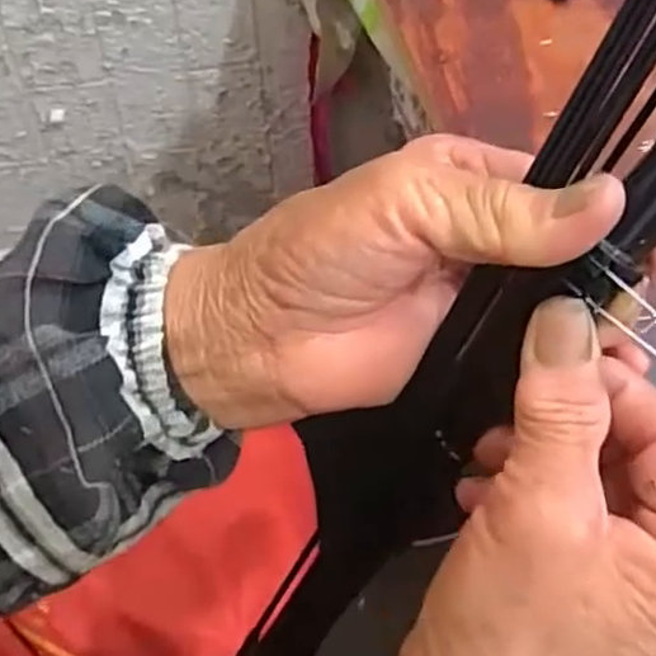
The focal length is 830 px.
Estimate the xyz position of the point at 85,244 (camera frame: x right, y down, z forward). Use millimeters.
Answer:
(-70, -25, 246)

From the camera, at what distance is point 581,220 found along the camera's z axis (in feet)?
0.640

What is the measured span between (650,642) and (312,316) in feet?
0.373

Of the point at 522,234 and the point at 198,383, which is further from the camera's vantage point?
the point at 198,383

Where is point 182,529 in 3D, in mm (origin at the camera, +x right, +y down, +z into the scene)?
(-82, 113, 494)

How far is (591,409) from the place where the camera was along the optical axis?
0.690ft

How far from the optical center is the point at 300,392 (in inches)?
9.55

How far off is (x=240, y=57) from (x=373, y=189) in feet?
2.257

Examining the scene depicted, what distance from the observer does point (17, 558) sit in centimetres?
26.0

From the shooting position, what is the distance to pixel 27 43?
0.781 meters

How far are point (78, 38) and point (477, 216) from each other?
0.690 meters

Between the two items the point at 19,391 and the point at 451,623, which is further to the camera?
the point at 19,391

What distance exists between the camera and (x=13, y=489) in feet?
0.813

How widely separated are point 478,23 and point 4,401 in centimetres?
34.8

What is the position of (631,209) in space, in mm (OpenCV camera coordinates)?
(76, -29, 200)

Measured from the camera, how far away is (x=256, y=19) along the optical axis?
814mm

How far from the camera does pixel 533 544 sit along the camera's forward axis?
19.3 centimetres

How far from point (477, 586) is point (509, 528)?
0.016 meters

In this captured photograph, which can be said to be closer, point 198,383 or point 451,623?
point 451,623

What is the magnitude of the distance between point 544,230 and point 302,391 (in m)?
0.085

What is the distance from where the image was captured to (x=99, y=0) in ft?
2.472
